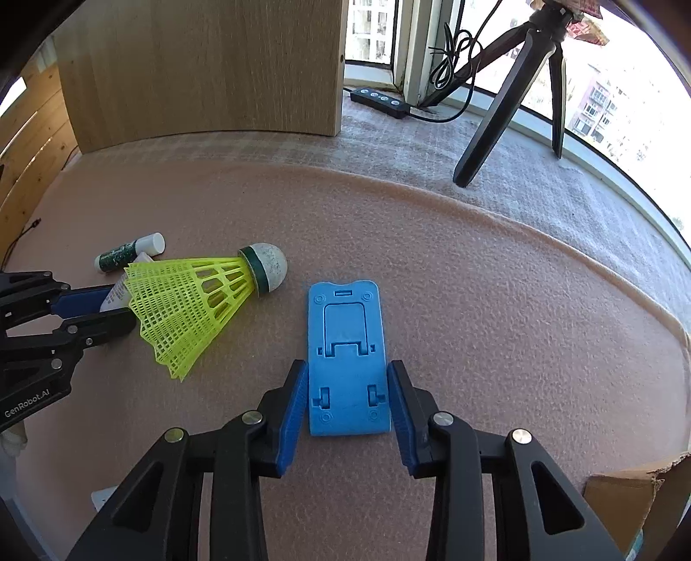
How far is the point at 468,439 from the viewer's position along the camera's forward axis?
0.215ft

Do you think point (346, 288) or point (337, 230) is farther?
point (337, 230)

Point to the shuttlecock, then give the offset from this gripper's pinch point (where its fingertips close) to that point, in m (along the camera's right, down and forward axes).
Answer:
[194, 302], offset (-0.065, -0.035, -0.030)

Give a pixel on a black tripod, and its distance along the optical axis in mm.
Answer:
(509, 99), 124 mm

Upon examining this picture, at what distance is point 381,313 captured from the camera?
138 millimetres

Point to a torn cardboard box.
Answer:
(626, 496)

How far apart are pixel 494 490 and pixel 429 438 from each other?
1.20 inches

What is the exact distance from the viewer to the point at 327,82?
0.159 m

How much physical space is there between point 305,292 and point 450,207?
0.112 m

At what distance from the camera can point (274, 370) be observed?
0.127 meters

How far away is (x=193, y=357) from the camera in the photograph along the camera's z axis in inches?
4.19

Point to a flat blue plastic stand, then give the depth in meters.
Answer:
(346, 345), 0.125 meters

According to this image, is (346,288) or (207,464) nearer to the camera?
(207,464)

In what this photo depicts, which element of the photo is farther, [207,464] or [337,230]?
[337,230]

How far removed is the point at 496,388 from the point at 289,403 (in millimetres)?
106

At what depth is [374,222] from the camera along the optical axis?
0.528 ft

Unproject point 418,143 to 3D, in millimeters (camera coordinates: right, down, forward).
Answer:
(63, -138, 201)

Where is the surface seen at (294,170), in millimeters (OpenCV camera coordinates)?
(-39, -96, 180)

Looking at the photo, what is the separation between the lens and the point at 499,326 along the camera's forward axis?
5.27 inches

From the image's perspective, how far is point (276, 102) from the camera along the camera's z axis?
0.595 feet

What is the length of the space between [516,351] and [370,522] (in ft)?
0.396

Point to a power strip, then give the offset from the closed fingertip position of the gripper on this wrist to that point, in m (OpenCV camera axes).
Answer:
[380,100], offset (0.034, -0.243, 0.090)
